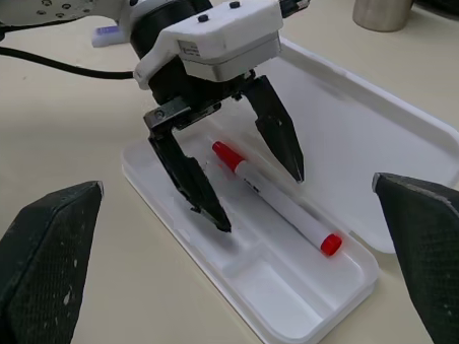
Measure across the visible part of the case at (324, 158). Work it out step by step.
Real size ≈ 16.3 cm
Edge pixels: (199, 265), (395, 98)
Apparent size = √((395 - 199)² + (265 - 98)²) = 257 px
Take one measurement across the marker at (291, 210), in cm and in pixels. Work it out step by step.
Real size ≈ 12.6 cm
Edge pixels: (214, 144), (337, 250)
Apparent size = √((337 - 214)² + (250 - 144)²) = 162 px
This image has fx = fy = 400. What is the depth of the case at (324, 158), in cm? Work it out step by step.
Distance from the camera = focal length · real size / apparent size = 400 · 16.3 / 257 = 25.4 cm
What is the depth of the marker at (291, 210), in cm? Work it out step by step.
Distance from the camera = focal length · real size / apparent size = 400 · 12.6 / 162 = 31.1 cm
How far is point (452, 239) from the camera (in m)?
0.071
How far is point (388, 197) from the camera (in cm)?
9.6
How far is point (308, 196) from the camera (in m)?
0.295
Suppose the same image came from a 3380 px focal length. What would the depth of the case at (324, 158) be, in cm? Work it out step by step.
Distance from the camera = focal length · real size / apparent size = 3380 · 16.3 / 257 = 214.4 cm
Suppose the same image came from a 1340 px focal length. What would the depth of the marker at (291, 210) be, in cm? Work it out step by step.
Distance from the camera = focal length · real size / apparent size = 1340 · 12.6 / 162 = 104.2 cm
